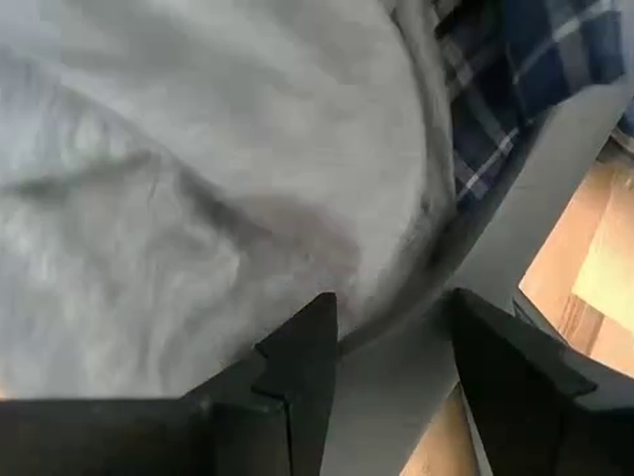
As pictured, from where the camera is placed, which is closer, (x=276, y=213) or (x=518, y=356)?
(x=518, y=356)

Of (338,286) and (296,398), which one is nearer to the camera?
(296,398)

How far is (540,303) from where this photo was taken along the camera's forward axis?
0.443 feet

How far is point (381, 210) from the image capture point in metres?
0.11

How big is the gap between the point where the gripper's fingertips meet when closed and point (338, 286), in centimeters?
1.7

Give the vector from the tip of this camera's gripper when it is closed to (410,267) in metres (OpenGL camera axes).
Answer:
(0.003, 0.012, -0.002)

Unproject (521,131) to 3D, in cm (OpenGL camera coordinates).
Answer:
(5.6, 2.9, -11.1)

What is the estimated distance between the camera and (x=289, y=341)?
0.250 ft

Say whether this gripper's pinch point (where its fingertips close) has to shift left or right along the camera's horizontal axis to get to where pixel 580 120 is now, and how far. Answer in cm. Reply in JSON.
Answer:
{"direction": "right", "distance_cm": 4.9}

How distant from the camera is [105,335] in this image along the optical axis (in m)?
0.10

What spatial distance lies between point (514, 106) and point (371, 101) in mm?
41

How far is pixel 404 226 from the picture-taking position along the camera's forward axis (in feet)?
0.35

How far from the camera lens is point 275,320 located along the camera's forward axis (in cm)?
10.8

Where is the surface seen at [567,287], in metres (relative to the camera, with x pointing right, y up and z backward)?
(0.086, -0.017, -0.139)

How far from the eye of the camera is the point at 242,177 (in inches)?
4.07

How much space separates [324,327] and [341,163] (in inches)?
1.68

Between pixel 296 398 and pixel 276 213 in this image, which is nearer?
pixel 296 398

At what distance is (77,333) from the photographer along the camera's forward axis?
0.10 m

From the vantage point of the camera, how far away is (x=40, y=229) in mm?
97

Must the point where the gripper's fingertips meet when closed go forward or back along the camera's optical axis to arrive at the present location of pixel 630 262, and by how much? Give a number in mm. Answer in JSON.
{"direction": "forward", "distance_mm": 38}

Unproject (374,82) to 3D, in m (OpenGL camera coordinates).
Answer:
(0.014, 0.038, -0.104)

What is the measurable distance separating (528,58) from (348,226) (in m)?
0.06

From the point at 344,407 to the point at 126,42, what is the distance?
0.09 metres

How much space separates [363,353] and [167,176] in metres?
0.06
